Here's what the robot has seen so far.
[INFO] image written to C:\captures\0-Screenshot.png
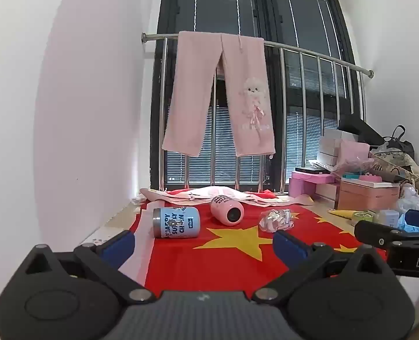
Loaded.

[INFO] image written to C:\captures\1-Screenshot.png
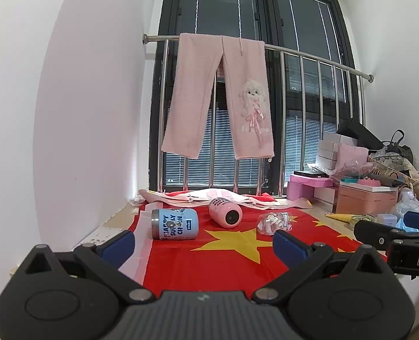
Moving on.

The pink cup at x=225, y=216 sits 60.3 cm from the camera.
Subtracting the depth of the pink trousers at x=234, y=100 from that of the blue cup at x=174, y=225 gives -50.4 cm.
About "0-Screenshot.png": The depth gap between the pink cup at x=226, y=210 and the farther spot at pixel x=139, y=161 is 48.2 cm.
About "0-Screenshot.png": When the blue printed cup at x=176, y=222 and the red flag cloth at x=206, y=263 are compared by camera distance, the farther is the blue printed cup.
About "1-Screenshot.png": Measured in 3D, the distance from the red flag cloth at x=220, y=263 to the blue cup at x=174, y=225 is 14.8 cm.
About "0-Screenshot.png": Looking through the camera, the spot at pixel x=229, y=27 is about 114.3 cm away.
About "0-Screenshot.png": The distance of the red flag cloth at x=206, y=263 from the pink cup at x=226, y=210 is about 23.3 cm.
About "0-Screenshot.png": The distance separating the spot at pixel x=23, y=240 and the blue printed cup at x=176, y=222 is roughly 33.8 cm.
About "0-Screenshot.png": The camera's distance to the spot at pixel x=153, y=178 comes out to 110.8 cm.
